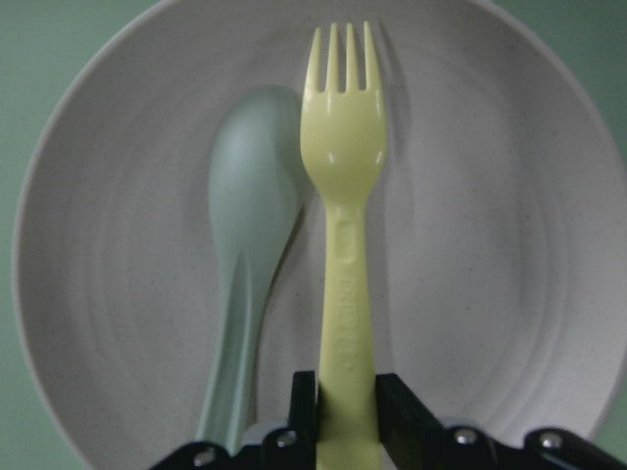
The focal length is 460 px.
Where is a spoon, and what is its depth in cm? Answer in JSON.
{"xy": [258, 176], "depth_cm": 14.9}
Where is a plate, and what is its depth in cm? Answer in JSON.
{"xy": [497, 210], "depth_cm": 16.3}
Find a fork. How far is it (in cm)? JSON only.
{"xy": [343, 121], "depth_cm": 14.8}
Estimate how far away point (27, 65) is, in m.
0.172
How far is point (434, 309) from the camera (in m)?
0.166
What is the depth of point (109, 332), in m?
0.162
